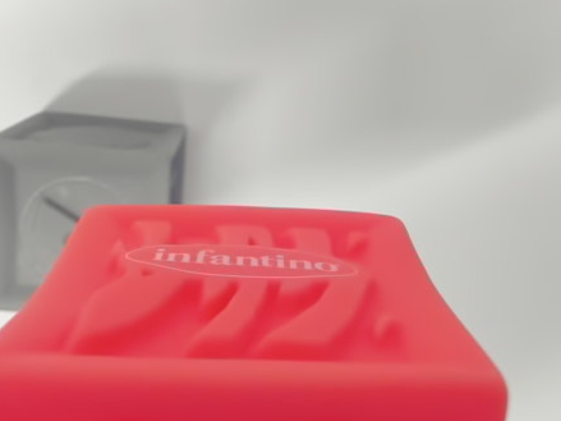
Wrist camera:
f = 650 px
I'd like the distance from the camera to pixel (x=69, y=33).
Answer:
9.0 inches
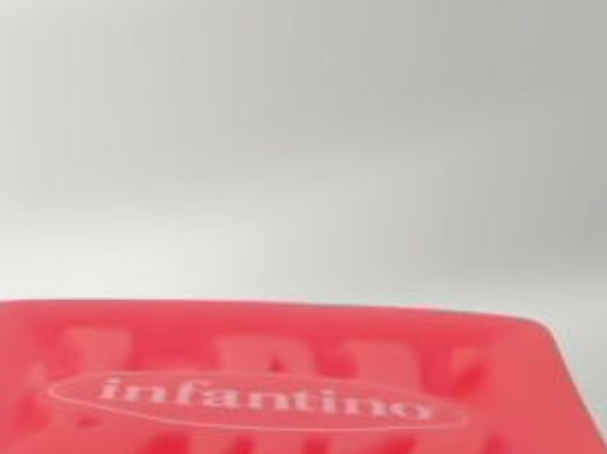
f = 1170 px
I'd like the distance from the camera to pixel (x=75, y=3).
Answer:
8.9 inches
